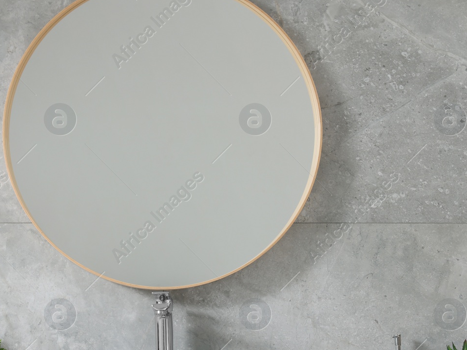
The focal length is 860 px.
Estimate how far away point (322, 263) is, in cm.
198.4
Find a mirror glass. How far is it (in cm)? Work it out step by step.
Pixel: (163, 132)
Edges: (4, 122), (320, 144)
Apparent span = √((320 - 4)² + (144 - 122)²) = 317 px
True span ≈ 74.0 cm
Depth = focal length · true span / apparent span = 860 · 74.0 / 317 = 200.8 cm
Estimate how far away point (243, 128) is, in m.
2.001
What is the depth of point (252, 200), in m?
1.981
